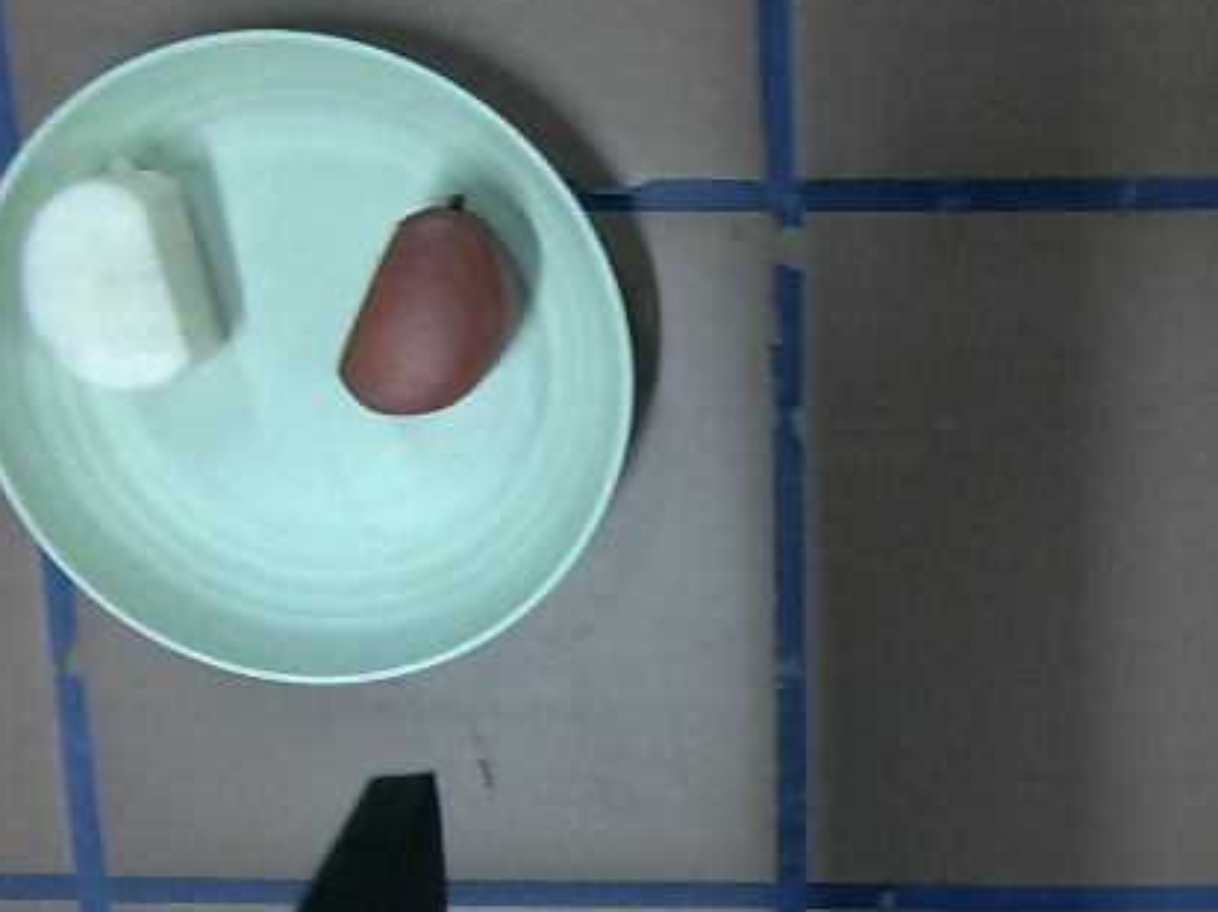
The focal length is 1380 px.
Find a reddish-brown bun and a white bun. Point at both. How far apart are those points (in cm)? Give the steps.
Reddish-brown bun: pixel (431, 316), depth ≈ 39.5 cm
White bun: pixel (125, 278), depth ≈ 40.4 cm
Offset across the image ≈ 9.3 cm
Depth offset = 40.4 - 39.5 = 0.9 cm
Straight-line distance = √(offset across the image² + depth offset²) = √(9.3² + 0.9²) = 9.3 cm
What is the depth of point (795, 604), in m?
0.463
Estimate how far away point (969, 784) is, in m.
0.476
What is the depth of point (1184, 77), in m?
0.419
